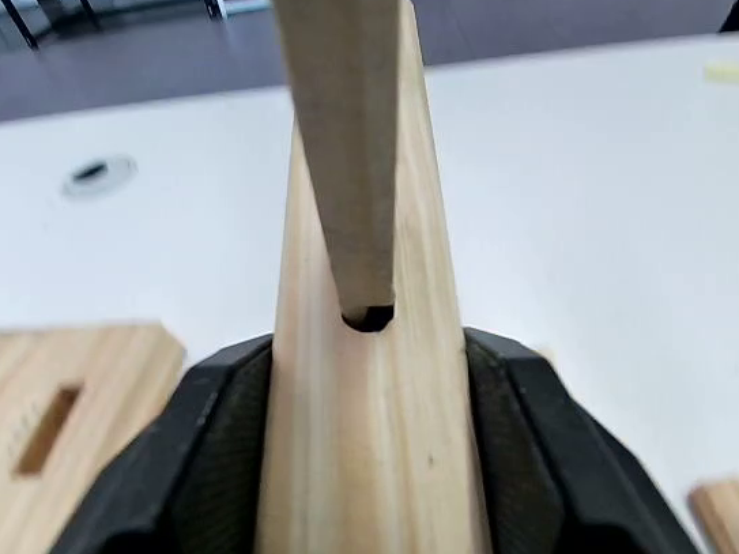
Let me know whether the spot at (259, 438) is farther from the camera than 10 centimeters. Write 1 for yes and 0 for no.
0
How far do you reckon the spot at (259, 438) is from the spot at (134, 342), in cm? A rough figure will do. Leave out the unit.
9
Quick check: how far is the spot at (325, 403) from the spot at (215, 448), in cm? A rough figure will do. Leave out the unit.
2
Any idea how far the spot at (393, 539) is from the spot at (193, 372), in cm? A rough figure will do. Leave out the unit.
4
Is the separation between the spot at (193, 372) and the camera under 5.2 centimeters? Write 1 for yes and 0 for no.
0
